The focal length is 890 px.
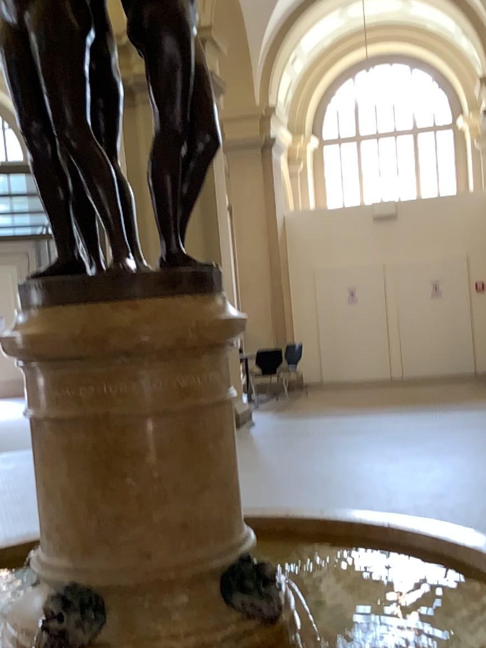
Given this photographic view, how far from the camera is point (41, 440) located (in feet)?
5.82

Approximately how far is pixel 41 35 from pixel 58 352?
2.03 ft

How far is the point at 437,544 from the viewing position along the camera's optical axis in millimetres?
2398

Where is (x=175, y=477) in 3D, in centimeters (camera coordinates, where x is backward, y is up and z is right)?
(-176, -31, -13)

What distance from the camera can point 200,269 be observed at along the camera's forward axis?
6.09ft

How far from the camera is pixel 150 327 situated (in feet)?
5.59

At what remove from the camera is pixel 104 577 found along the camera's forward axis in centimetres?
174

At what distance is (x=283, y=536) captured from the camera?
260 centimetres

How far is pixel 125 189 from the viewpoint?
1.82 m

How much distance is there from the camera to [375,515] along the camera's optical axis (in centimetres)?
263

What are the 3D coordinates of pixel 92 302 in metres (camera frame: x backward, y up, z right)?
(-1.69, 0.04, -0.29)

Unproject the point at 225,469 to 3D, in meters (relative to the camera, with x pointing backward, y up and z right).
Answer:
(-1.87, -0.31, -0.04)

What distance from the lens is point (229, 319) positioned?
1872 mm
